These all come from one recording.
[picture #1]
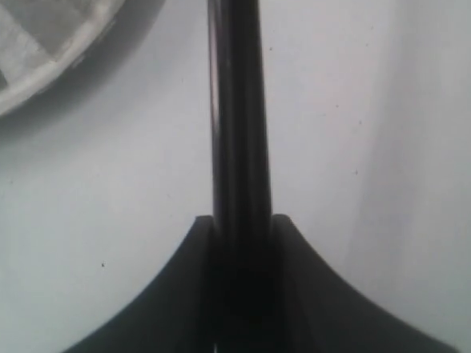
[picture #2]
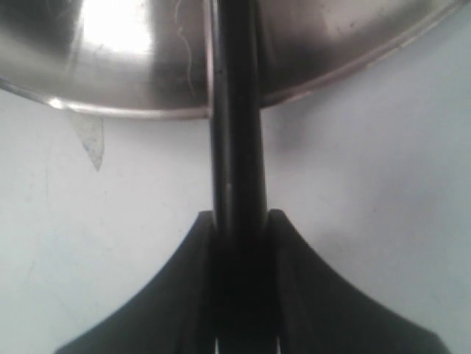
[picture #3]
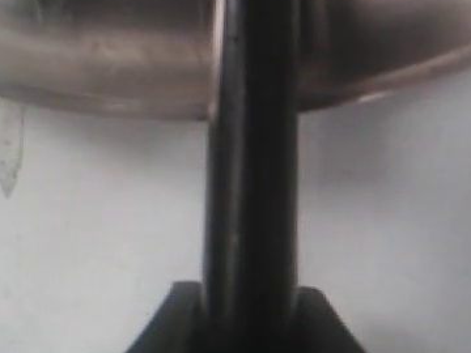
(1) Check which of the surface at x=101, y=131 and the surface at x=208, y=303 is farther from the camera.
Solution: surface at x=101, y=131
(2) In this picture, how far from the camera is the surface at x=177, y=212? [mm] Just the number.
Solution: 132
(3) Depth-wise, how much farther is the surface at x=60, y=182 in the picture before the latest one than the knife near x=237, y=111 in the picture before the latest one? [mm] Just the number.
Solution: 39
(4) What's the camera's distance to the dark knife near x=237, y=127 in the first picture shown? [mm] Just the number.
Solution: 101
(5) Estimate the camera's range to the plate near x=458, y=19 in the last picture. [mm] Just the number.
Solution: 116
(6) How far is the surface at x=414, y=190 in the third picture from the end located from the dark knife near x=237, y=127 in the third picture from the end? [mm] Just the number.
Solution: 123
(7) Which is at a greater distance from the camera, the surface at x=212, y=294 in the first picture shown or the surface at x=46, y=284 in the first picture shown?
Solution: surface at x=46, y=284 in the first picture shown
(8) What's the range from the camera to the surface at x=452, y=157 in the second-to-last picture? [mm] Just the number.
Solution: 123
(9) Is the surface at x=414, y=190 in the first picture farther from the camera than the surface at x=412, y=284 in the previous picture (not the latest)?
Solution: yes
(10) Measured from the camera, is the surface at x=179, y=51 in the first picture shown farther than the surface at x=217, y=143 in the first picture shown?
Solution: yes
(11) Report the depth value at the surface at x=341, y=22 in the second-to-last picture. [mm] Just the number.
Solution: 116
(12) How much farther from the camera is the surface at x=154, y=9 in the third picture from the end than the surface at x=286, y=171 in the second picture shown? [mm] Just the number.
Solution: 95
